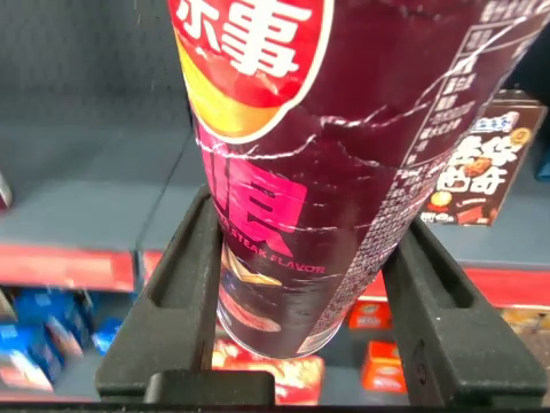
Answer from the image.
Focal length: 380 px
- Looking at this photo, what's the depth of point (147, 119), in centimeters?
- around 61.5 cm
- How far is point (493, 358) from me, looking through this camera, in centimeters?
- around 7.0 cm
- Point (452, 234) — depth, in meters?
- around 0.418 m
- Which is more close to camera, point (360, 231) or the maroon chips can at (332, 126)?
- the maroon chips can at (332, 126)
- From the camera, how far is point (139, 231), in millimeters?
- around 437 mm
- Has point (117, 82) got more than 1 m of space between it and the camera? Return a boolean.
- false
